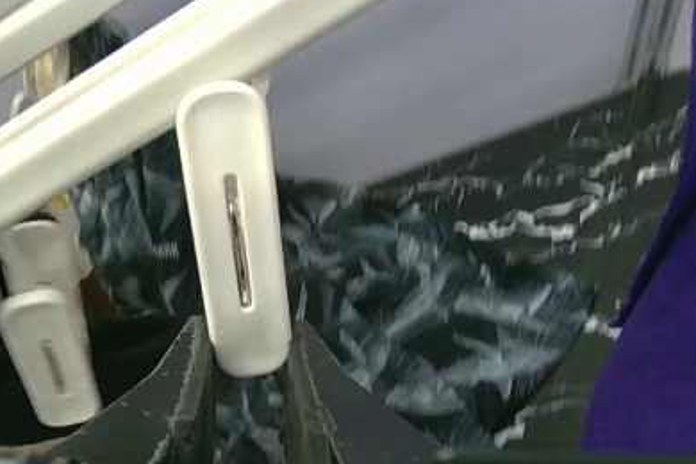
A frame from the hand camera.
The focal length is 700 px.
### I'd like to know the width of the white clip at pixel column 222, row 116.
Somewhere near 1.5 centimeters.

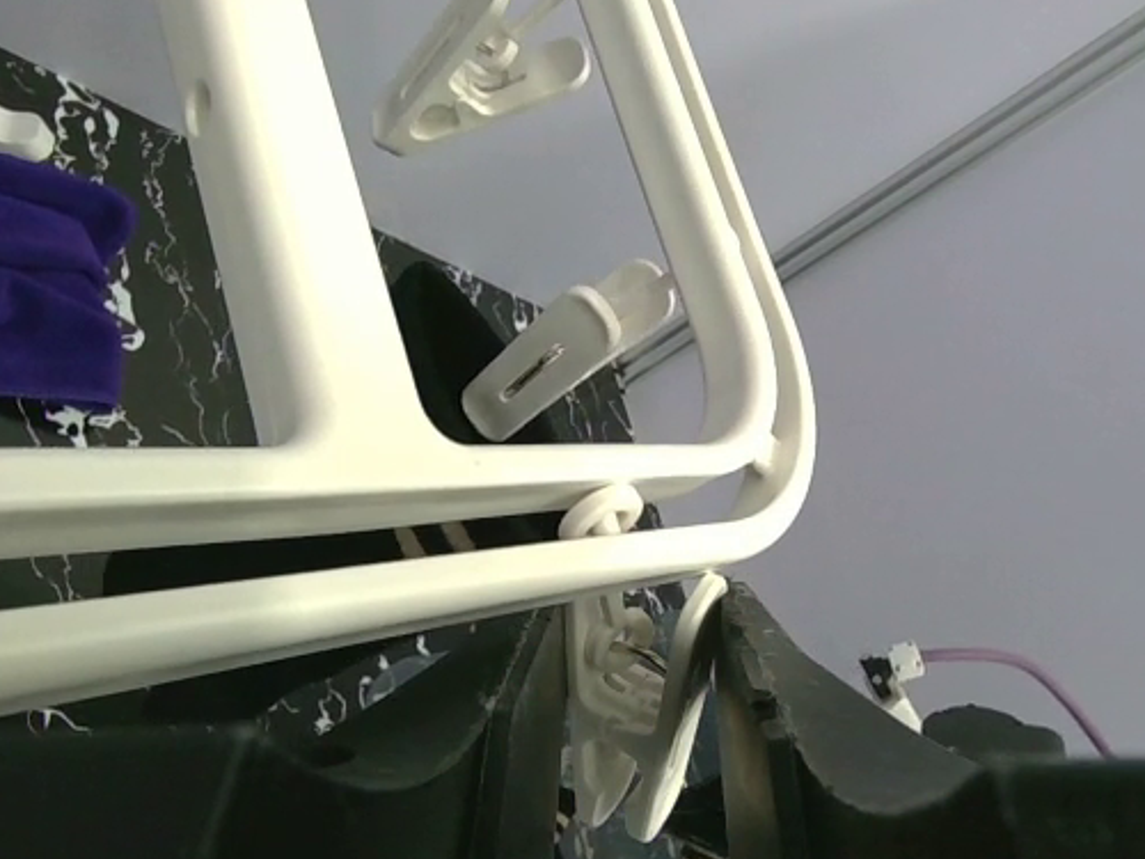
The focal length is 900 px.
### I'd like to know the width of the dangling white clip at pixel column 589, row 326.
Somewhere near 1.5 centimeters.

